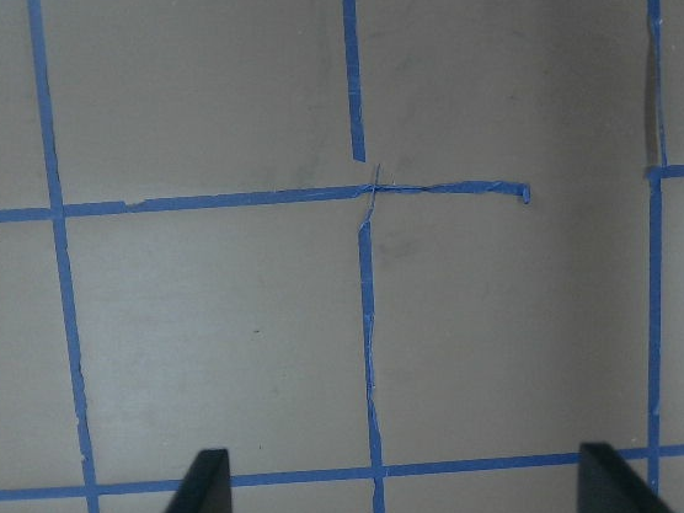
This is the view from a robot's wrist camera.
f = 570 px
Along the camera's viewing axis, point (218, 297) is 18.5 in out.
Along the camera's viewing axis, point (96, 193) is 18.1 in out.
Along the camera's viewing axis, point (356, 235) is 18.2 in out.
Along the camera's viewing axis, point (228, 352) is 18.7 in out.
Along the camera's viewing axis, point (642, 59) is 17.4 in out.
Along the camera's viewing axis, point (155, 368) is 18.8 in out.
